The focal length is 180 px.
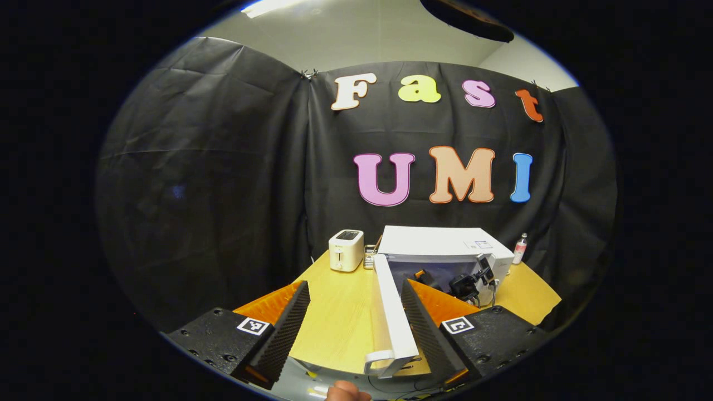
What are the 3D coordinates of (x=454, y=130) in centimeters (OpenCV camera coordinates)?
(50.1, -42.9, 73.4)

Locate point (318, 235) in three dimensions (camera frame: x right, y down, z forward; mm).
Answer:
(-221, 208, 1038)

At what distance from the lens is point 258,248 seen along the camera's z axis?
2.247 feet

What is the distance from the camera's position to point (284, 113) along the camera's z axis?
79.5 centimetres

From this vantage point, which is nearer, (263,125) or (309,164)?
(263,125)

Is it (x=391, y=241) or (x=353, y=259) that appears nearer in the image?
(x=391, y=241)

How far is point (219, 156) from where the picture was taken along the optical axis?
509 mm

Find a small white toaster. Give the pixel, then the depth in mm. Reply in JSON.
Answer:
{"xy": [346, 250], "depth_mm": 709}

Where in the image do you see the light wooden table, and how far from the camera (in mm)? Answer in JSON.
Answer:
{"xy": [334, 317], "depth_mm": 448}

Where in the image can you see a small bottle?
[518,249]

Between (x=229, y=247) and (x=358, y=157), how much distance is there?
30.33 inches

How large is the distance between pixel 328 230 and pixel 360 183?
1.191ft

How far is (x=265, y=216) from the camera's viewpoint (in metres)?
0.738

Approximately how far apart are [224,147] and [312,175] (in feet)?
1.710

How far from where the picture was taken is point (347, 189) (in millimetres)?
948

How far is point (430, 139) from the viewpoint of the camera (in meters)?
0.780

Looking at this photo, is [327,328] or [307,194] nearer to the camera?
[327,328]

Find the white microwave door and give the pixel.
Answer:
(390, 312)

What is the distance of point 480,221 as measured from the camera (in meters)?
0.750

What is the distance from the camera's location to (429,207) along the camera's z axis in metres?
0.832

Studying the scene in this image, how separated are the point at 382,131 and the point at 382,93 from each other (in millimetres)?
271
